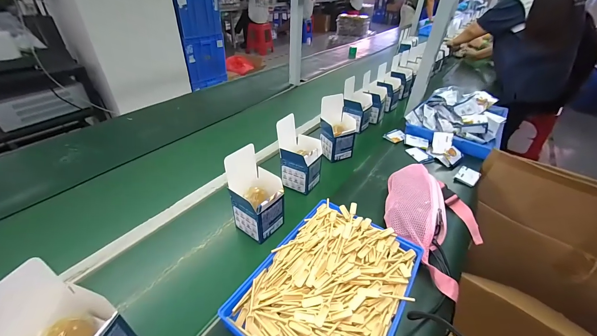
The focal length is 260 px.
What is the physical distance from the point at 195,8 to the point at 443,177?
7.524ft

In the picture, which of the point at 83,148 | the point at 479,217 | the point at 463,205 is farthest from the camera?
the point at 479,217

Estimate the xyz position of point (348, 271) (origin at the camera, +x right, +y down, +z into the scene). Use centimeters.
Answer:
(8.8, 18.4, 46.1)

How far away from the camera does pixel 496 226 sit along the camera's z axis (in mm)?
905

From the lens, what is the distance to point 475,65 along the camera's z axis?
1.76 meters

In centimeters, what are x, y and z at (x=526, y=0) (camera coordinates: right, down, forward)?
(102.7, -75.3, 117.6)

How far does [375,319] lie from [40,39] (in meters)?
2.45

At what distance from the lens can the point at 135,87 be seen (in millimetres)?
2075

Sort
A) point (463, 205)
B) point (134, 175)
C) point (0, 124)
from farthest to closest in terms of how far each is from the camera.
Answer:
point (0, 124) → point (134, 175) → point (463, 205)

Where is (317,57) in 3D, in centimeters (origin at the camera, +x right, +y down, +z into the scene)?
(13.5, -78.6, 185.0)

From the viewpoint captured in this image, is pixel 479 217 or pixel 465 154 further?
pixel 479 217

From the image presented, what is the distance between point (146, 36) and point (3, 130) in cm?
108.8

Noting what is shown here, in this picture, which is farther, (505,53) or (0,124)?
(0,124)

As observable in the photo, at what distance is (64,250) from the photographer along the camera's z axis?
692 millimetres

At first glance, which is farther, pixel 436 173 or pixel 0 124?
pixel 0 124

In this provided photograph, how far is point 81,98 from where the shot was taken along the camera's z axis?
6.005ft

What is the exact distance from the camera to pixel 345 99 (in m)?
0.96

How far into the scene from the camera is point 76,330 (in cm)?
33.7

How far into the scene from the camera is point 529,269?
0.91m

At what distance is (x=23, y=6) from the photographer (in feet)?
5.13

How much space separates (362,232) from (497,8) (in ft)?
4.79

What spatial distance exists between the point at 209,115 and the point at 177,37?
1.34 m

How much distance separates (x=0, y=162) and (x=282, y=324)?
0.96m
